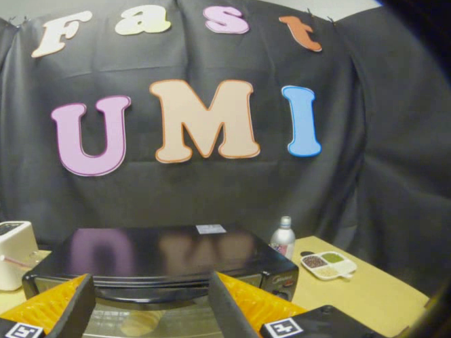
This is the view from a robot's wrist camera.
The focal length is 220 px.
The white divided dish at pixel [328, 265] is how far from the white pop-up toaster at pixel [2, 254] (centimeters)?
85.8 cm.
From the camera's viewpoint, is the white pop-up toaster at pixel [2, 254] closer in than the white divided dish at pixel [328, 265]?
Yes.
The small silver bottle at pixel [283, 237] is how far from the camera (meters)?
0.507 m.
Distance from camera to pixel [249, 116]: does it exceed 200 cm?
No.
